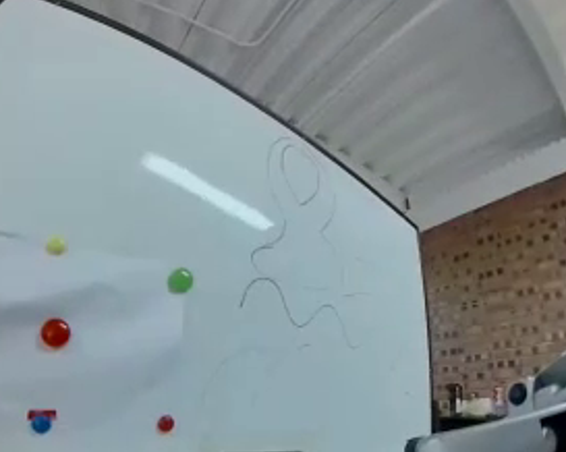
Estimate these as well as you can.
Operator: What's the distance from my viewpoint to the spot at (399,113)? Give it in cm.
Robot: 220.5
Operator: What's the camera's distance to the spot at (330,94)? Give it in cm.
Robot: 213.2
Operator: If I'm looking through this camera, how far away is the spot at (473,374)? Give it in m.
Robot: 1.793
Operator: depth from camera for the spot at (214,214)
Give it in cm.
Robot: 49.1
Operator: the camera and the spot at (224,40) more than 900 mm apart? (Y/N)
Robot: Y
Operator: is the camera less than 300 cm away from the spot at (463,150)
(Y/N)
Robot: Y
